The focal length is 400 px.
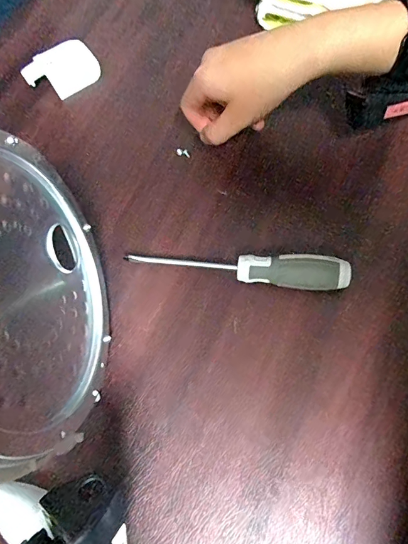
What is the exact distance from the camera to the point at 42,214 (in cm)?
27.1

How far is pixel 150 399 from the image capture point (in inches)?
11.99

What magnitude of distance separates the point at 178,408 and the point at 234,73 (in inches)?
10.33

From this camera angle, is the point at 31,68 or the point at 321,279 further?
the point at 31,68

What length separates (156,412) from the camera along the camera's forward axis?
0.30 metres

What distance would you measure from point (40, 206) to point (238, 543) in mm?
261

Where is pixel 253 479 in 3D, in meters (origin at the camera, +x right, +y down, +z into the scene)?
(0.035, 0.146, 0.279)

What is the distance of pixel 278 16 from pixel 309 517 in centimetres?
49.4

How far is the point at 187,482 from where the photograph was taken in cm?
28.2

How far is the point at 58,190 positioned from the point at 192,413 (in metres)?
0.19

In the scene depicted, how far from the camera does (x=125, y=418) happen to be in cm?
30.0

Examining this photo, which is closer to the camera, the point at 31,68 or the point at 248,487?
the point at 248,487

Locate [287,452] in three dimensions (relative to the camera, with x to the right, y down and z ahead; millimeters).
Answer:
(60, 129, 284)

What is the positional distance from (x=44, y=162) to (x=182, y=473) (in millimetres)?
240

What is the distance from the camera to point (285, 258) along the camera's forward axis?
1.042 feet

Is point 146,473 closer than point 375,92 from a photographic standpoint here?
Yes

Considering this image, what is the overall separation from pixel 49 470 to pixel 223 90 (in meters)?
0.32

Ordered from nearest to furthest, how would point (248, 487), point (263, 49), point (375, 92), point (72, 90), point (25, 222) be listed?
point (25, 222)
point (248, 487)
point (263, 49)
point (375, 92)
point (72, 90)

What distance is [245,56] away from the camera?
30.9cm

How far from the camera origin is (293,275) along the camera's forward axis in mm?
318

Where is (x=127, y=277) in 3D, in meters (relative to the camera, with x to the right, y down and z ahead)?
(-0.067, 0.005, 0.350)

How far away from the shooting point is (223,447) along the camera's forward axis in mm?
288

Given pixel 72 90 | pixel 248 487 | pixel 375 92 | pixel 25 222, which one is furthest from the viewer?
pixel 72 90
